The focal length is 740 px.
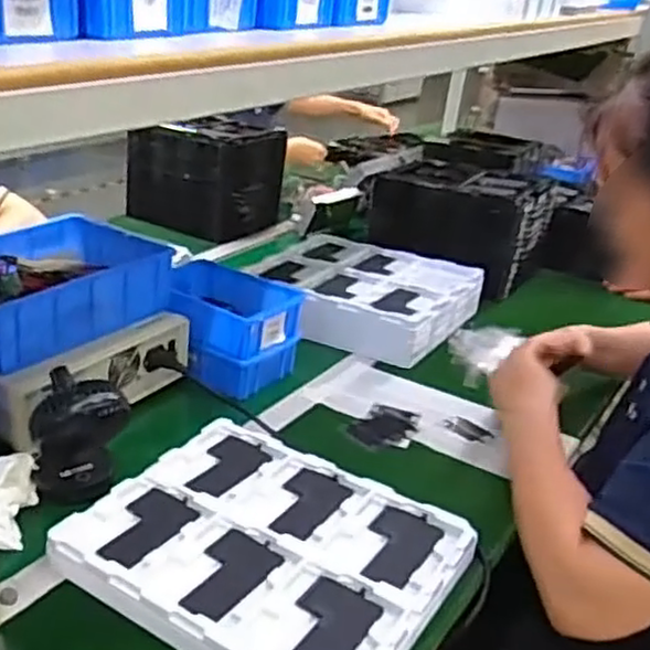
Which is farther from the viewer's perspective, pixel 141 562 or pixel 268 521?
pixel 268 521

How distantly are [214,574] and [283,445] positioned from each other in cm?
21.5

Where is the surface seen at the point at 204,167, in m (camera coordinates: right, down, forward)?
(-0.238, -0.302, 1.475)

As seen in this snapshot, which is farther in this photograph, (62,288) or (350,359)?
(350,359)

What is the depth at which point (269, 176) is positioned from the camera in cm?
156.9

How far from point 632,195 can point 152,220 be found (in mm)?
988

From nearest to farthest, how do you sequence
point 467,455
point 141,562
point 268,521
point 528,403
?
point 141,562 < point 268,521 < point 528,403 < point 467,455

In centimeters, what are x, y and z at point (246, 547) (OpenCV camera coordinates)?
(-7.2, 20.6, 66.7)

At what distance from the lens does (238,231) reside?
5.003ft

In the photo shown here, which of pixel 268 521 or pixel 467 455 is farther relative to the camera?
pixel 467 455

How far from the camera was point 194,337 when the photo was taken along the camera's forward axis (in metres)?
0.968

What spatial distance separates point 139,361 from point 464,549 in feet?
1.455

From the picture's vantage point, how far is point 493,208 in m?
1.275

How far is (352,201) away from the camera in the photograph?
63.02 inches

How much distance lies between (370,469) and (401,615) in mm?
255

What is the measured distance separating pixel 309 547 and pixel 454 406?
0.397m

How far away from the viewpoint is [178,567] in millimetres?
631

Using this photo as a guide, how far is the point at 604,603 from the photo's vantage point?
0.637m

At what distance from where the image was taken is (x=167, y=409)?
95.3 cm

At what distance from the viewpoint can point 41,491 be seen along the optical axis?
72.4 cm

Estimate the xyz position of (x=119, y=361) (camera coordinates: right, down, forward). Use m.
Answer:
(-0.248, 0.044, 0.876)

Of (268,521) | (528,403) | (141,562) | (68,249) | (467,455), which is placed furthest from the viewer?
(68,249)

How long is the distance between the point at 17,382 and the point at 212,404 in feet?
1.044
